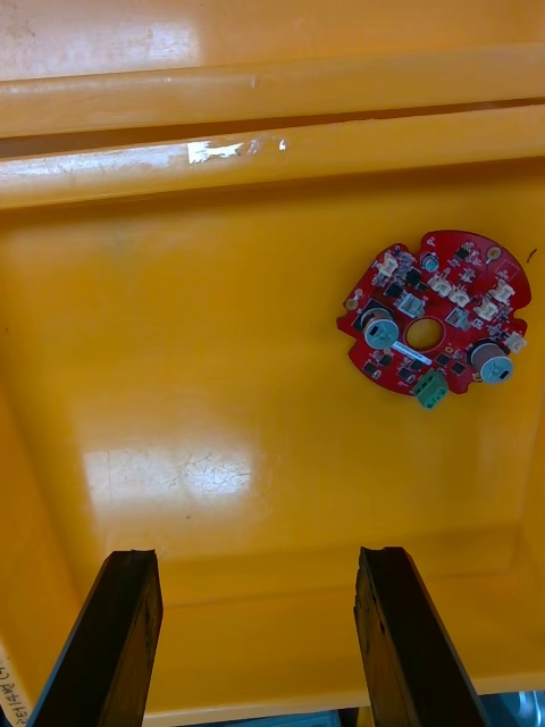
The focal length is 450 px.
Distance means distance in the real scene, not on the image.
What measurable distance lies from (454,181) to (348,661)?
28.3 cm

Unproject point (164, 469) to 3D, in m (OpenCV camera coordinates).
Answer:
(-0.057, 0.069, 0.262)

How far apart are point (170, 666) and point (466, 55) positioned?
1.132ft

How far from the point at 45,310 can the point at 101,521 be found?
0.449ft

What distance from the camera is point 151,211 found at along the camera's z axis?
0.207 metres

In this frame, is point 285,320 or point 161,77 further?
point 285,320

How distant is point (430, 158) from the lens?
0.472 feet

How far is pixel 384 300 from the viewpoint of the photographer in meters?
0.219

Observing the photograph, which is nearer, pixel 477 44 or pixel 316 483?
pixel 477 44

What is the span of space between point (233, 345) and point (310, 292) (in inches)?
1.91

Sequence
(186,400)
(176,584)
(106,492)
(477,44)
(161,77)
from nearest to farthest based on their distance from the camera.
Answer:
(161,77)
(477,44)
(186,400)
(106,492)
(176,584)

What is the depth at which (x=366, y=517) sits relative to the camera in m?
0.283

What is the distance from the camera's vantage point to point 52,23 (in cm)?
17.8

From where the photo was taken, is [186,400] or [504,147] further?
[186,400]

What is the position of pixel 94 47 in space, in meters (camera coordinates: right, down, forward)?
(-0.069, -0.126, 0.182)

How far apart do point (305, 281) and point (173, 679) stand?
0.840ft

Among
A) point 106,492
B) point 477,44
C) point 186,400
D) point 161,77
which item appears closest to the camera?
point 161,77

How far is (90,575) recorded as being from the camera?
29.2 cm

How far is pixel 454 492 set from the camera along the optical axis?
27.8 cm

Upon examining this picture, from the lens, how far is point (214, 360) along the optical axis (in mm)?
237

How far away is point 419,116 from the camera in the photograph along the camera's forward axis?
0.456 feet

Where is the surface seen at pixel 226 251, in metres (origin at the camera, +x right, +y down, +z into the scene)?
(-0.017, -0.049, 0.215)

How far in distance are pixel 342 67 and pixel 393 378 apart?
155mm
